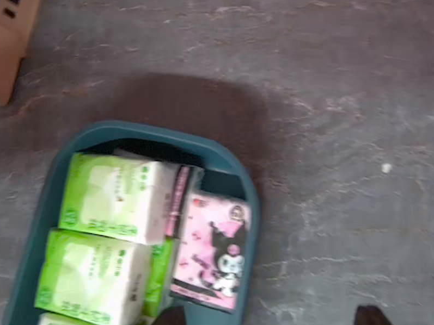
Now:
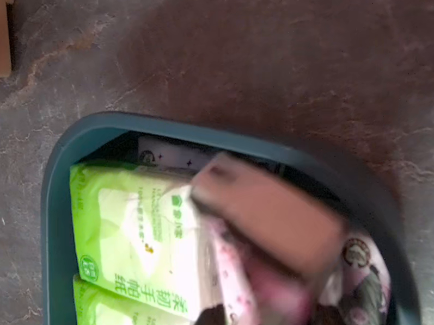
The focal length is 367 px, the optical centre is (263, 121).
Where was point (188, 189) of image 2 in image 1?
[154, 163]
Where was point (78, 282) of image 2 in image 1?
[55, 231]
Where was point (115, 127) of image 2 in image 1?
[118, 128]
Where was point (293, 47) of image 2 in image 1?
[217, 112]
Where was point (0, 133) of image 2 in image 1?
out of view
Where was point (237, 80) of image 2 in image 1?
[181, 126]
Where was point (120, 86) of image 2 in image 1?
hidden
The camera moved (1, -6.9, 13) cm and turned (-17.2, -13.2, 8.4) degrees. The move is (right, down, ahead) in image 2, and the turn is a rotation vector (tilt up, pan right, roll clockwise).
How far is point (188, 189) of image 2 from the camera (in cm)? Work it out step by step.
In image 1: (154, 163)
Lens distortion: small
With the camera's turn undone = (154, 163) rotated by (17.2, 13.2, -8.4) degrees = (240, 61)
Disparity in y = 61 - 189 = -128 px
Pixels from centre = 61 - 121 = -60 px
Depth = (focal length × move down - pixels from centre × move ahead) / disparity = (367 × (-6.9) - (-60) × 13) / (-128) = (-2532.3 - (-780)) / (-128) = -1752.3 / (-128) = 13.7 cm
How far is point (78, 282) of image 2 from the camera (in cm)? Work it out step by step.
In image 1: (55, 231)
Lens distortion: small, but non-square pixels can throw off triangulation
Depth by eye ≈ 17.9 cm
